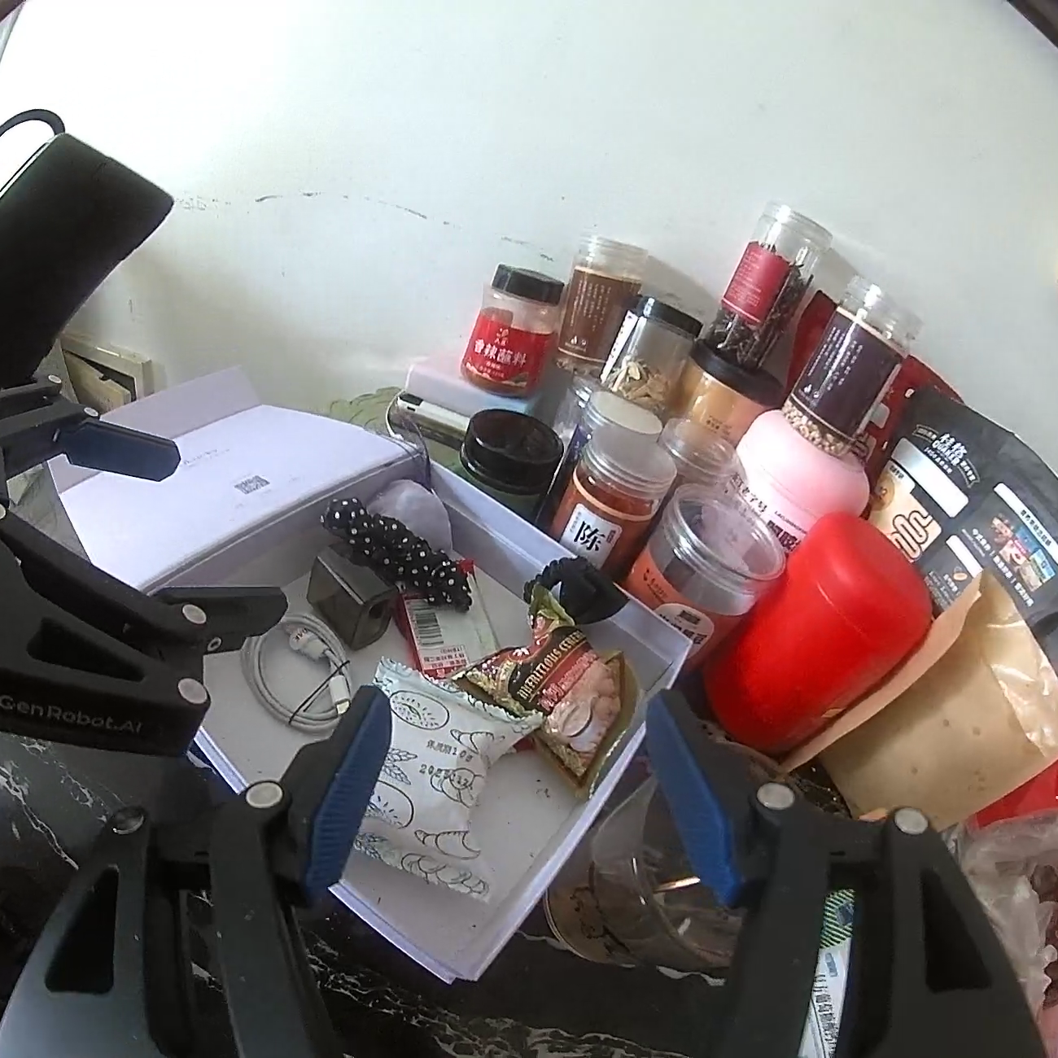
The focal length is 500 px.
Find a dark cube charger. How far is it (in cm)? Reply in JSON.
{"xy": [351, 600], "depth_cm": 25.8}
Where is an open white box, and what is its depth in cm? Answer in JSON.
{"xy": [488, 945], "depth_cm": 14.5}
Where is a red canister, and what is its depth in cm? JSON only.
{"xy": [821, 627], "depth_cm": 24.6}
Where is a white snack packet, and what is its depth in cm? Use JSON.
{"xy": [431, 780], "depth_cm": 19.0}
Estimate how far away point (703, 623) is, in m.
0.29
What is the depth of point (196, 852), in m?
0.06
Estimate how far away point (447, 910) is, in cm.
19.0
